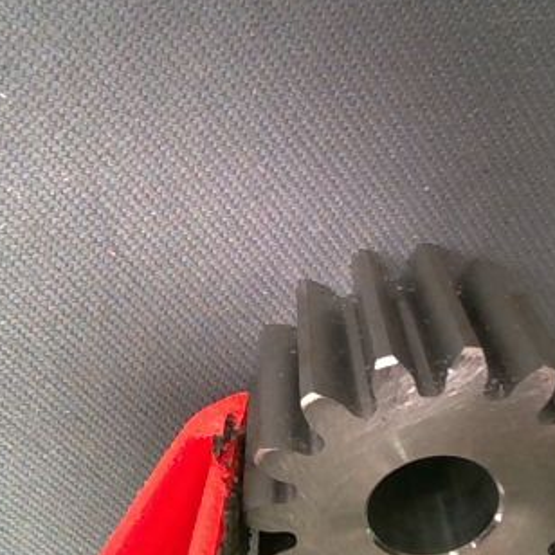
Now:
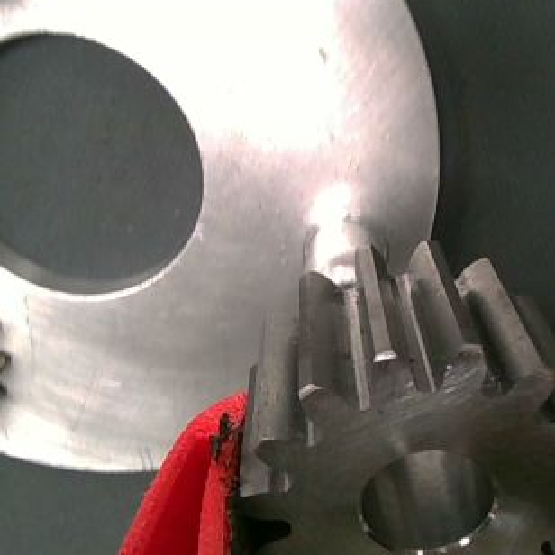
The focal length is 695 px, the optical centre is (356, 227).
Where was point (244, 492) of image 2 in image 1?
on the gripper
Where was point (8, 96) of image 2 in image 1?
out of view
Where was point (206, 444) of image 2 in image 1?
on the gripper
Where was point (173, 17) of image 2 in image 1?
out of view
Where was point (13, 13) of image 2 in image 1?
out of view
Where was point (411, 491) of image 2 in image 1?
moved
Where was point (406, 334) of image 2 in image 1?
on the gripper
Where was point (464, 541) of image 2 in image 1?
moved
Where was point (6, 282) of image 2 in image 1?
out of view
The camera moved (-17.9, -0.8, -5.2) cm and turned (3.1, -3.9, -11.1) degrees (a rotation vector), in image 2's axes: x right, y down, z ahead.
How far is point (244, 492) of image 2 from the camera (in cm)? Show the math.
In image 1: it moves with the camera, so can't triangulate
Depth ≈ 7.6 cm
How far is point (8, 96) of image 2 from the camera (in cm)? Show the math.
In image 1: out of view, so can't triangulate
Depth ≈ 13.3 cm
